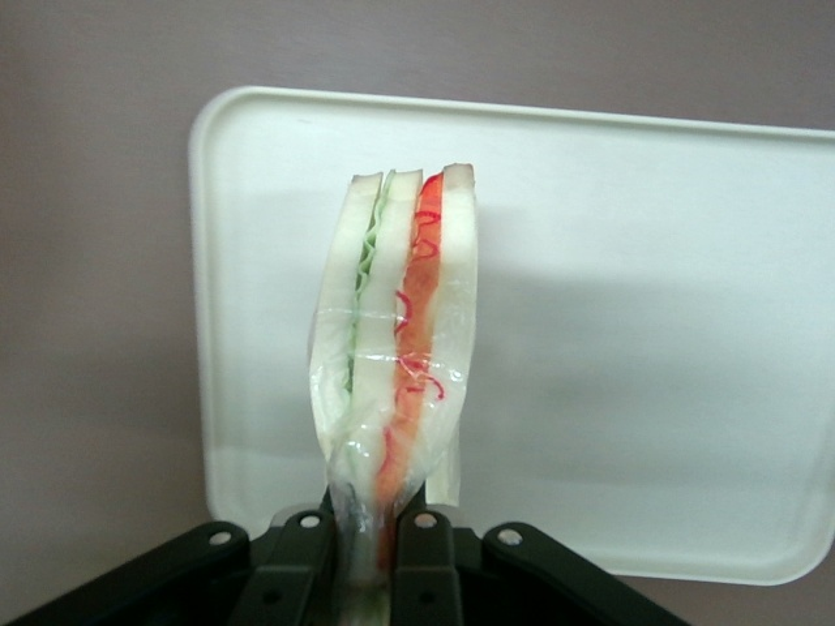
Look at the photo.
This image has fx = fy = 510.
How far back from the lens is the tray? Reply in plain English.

30.1 centimetres or so.

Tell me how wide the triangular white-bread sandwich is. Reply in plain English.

About 4.6 centimetres across.

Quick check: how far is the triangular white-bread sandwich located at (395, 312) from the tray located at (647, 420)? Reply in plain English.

I'd say 22.0 centimetres.

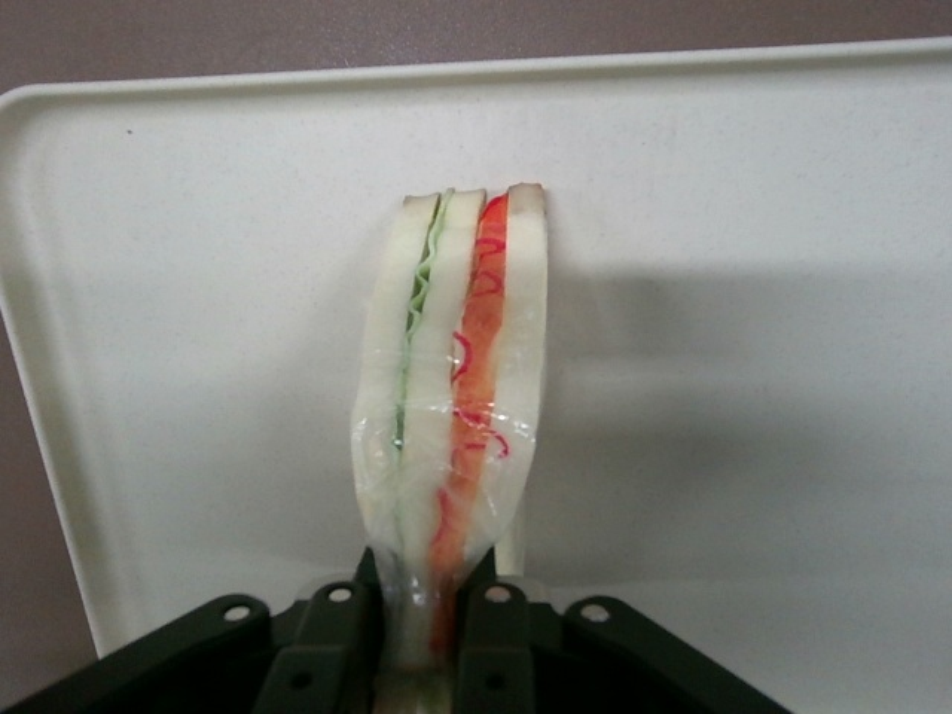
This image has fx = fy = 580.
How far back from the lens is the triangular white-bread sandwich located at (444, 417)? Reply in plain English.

13.8 centimetres or so.

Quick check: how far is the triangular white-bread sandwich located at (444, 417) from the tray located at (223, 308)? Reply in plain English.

I'd say 11.8 centimetres.

